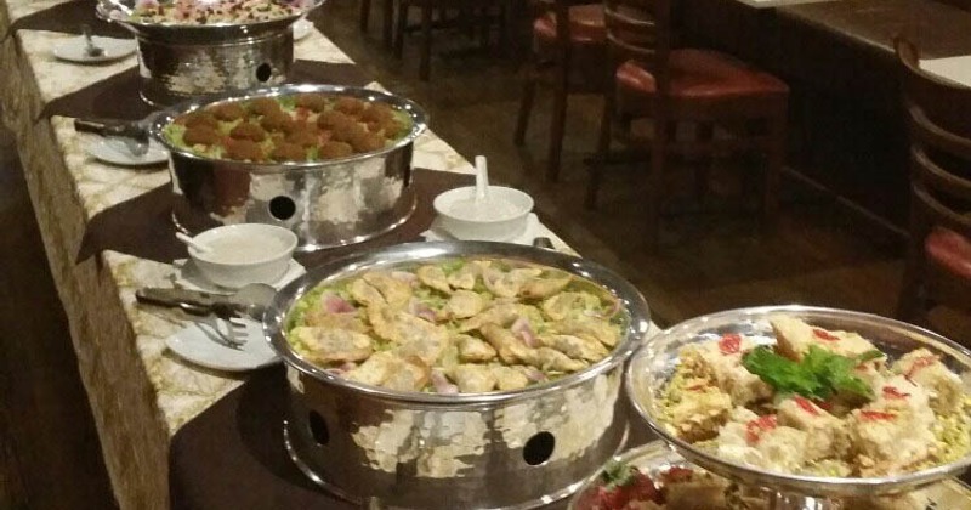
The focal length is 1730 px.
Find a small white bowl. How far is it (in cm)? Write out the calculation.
Location: (244, 254)
Edges: (192, 259), (295, 248)
Size in pixels = sqrt((295 - 192)^2 + (259 - 248)^2) = 104 px
Physical size: about 12.4 cm
Distance from the camera = focal length * physical size / size in pixels = 1730 * 12.4 / 104 = 206.3 cm
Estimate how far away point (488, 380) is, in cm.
165.9
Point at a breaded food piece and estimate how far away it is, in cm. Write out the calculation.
Location: (817, 336)
Edges: (772, 329), (875, 347)
Size in pixels = sqrt((875 - 772)^2 + (347 - 329)^2) = 105 px
Physical size: about 9.2 cm
Distance from the camera = focal length * physical size / size in pixels = 1730 * 9.2 / 105 = 151.6 cm
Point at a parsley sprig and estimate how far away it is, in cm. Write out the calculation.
Location: (811, 372)
Edges: (742, 363), (872, 389)
Size in pixels = sqrt((872 - 742)^2 + (389 - 363)^2) = 133 px
Physical size: about 11.3 cm
Distance from the camera = focal length * physical size / size in pixels = 1730 * 11.3 / 133 = 147.0 cm
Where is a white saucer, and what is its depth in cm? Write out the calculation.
Location: (205, 285)
Edges: (172, 277), (306, 271)
Size in pixels = sqrt((306 - 172)^2 + (277 - 271)^2) = 134 px
Physical size: about 16.1 cm
Distance from the camera = focal length * physical size / size in pixels = 1730 * 16.1 / 134 = 207.9 cm
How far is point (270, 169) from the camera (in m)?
2.107
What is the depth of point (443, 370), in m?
1.689
